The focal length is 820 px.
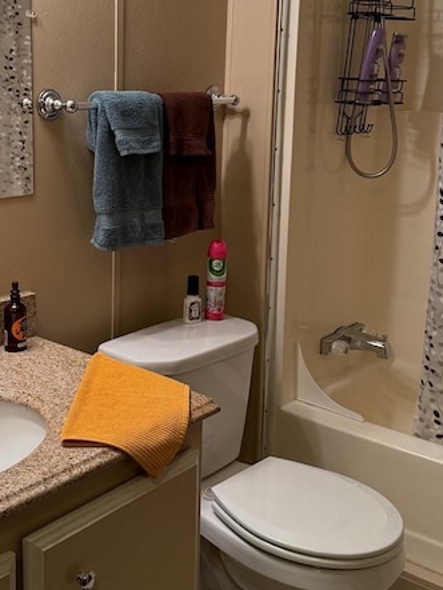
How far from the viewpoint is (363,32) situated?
2527 mm

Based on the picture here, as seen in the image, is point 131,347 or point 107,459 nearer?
point 107,459

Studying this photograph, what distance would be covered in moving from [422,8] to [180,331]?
55.7 inches

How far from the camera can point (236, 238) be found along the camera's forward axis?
7.97 feet

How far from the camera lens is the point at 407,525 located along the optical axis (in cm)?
229

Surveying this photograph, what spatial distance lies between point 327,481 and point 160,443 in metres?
0.71

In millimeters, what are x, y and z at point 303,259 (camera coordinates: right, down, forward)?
(246, -110, 2501)

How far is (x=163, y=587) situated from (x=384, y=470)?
3.04ft

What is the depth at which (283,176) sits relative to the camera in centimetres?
234

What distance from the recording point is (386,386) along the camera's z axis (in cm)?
295

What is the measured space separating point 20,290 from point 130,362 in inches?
12.0

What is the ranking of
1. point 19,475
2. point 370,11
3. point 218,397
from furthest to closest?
point 370,11 > point 218,397 > point 19,475

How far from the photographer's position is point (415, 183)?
288 centimetres

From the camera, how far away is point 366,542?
1.80 meters

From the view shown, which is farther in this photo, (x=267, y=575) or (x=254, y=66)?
(x=254, y=66)

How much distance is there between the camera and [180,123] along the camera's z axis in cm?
200

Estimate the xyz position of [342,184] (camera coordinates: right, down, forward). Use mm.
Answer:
(386, -356, 2642)

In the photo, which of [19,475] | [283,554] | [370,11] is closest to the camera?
[19,475]

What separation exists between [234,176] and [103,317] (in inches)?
23.4

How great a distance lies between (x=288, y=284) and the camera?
243 cm

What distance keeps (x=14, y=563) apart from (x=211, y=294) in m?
1.13

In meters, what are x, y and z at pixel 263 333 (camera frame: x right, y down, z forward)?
(0.12, 0.11, 2.46)

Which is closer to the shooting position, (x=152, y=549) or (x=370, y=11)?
(x=152, y=549)
